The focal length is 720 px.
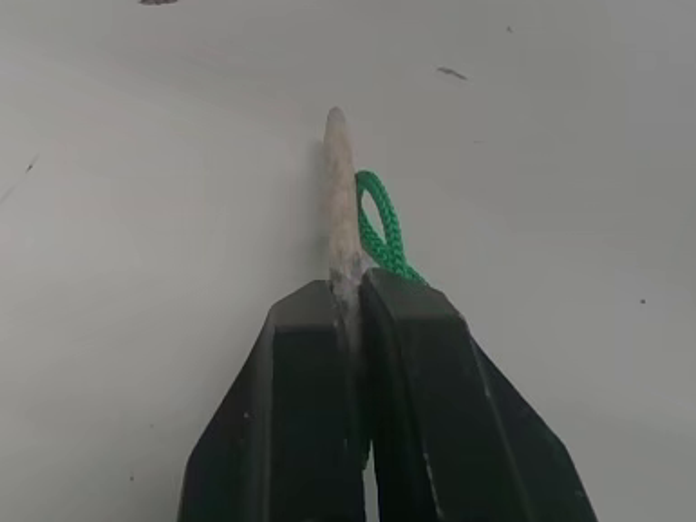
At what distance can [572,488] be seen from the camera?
2.55 inches

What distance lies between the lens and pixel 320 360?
0.072 metres

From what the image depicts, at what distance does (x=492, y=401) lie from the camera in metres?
0.068

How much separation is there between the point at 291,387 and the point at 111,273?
62mm

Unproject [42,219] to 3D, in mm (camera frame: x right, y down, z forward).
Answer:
(-54, -7, 121)

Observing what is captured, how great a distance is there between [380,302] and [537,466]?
0.025 m

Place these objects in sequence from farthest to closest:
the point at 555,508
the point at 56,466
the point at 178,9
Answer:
the point at 178,9
the point at 56,466
the point at 555,508

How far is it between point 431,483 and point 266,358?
2.1cm

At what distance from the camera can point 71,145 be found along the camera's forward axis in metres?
0.130

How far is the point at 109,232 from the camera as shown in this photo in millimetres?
122

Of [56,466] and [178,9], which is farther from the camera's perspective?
[178,9]

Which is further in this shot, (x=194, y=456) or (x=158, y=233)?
(x=158, y=233)

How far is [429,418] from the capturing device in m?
0.065

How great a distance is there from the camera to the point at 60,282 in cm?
11.6

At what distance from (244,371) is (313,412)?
0.53 inches

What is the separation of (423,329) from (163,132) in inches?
3.17

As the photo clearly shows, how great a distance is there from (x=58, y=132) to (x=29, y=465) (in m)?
0.063

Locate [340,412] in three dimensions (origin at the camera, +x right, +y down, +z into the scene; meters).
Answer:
(-0.001, 0.014, 0.066)

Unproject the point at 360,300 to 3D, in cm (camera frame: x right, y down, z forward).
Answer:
(0.1, 0.5, 9.2)

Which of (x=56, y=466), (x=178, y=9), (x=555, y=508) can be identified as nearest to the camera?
(x=555, y=508)

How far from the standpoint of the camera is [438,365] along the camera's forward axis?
7.0cm

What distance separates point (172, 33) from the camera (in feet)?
0.488
